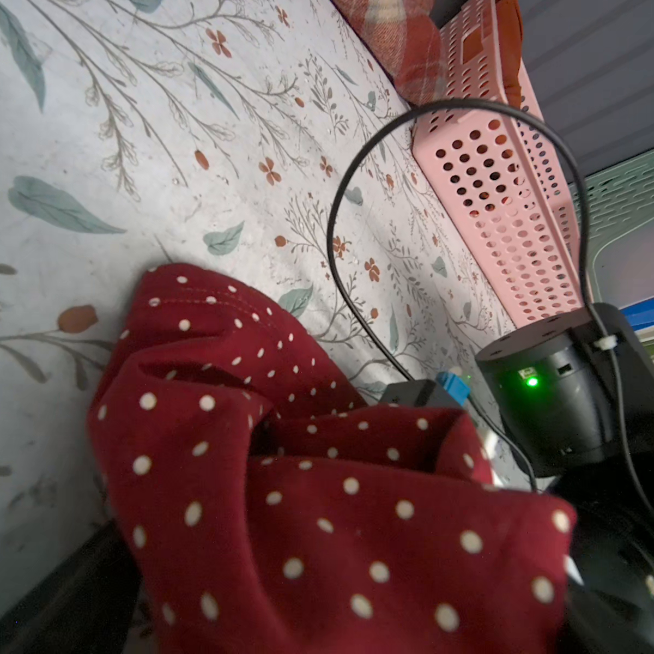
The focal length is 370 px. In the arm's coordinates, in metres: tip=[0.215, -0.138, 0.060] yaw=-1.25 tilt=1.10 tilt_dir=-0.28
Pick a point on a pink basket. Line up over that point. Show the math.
Pink basket: pixel (503, 194)
Where the gripper would land: (201, 519)
Offset right in the image ≈ 0.257 m
Offset up in the image ≈ 0.240 m
Image right, in the arm's axes = (cos(yaw), sin(yaw)) = (cos(-1.25), sin(-1.25)) = (0.315, -0.949)
Image up, in the arm's axes = (-sin(yaw), cos(yaw)) = (0.949, 0.315)
Move = offset right · image right + offset up · image up = 0.257 · (0.315, -0.949) + 0.240 · (0.949, 0.315) = (0.309, -0.168) m
Target = tip + move = (0.215, -0.138) + (0.309, -0.168) = (0.524, -0.306) m
Length of the move = √(0.309² + (-0.168)²) = 0.352 m
Already lined up (within 0.02 m)? 0.352 ≥ 0.02, so no
